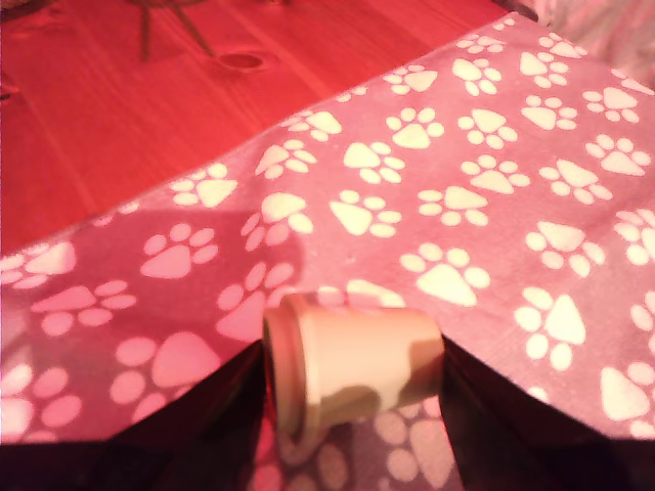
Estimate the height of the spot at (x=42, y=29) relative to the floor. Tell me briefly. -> Its height is 0.0 cm.
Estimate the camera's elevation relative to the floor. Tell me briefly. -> It's 16.5 cm up.
